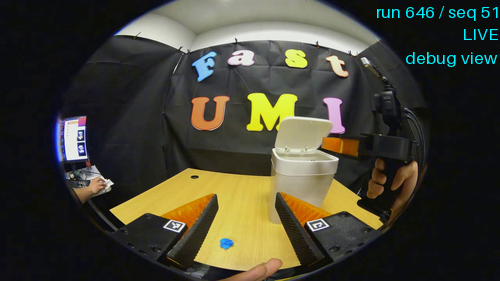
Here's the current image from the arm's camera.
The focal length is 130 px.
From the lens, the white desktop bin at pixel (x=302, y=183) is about 298 millimetres away.
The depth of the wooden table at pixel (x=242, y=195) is 553 millimetres.
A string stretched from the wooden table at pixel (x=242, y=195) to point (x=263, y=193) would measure 106 millimetres.
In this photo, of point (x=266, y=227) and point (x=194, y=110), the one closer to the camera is point (x=266, y=227).
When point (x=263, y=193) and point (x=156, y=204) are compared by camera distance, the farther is point (x=263, y=193).
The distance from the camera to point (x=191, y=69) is 820 millimetres.
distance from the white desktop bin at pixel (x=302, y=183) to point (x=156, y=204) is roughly 579 millimetres
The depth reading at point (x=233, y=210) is 426 millimetres.
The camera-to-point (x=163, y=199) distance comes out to 411 millimetres.
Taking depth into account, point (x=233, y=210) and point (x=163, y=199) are 331 millimetres apart.
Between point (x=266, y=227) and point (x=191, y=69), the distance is 1296 millimetres.
